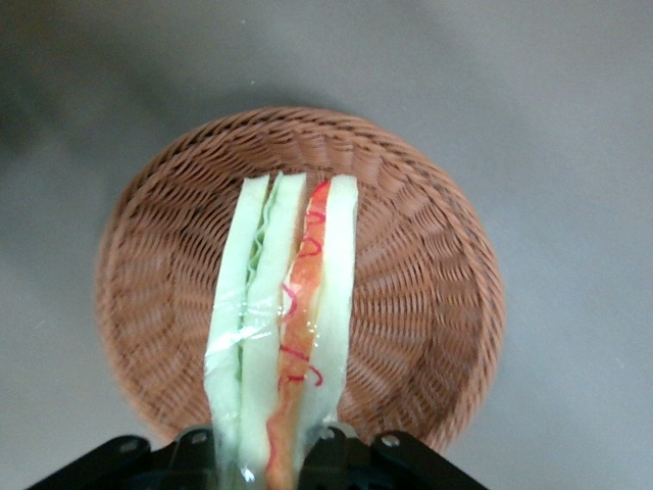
Point to a wrapped sandwich.

(285, 327)

Can you tell how far the spot at (99, 70) is from the camera?

30.6 cm.

distance from the basket at (429, 296) to the spot at (222, 112)?

21.5 cm.

What's the distance from my viewpoint to the spot at (612, 196)?

29.5 cm.

